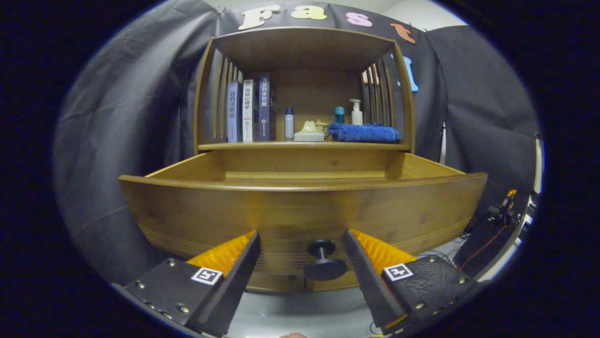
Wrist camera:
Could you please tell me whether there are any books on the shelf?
Yes, there are books standing upright on the left side of the shelf.
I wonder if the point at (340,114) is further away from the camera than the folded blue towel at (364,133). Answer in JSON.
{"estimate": true}
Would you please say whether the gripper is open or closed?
The gripper is open, with its two fingers apart.
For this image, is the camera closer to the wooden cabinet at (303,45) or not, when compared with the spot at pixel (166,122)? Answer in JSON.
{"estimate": true}
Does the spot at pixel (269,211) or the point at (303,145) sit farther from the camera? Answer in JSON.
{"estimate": "point at (303,145)"}
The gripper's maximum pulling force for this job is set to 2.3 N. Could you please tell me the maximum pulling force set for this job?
The maximum pulling force is set to 2.3 N.
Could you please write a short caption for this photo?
A robot gripper faces a wooden cabinet with an open drawer and a shelf of books and toiletries.
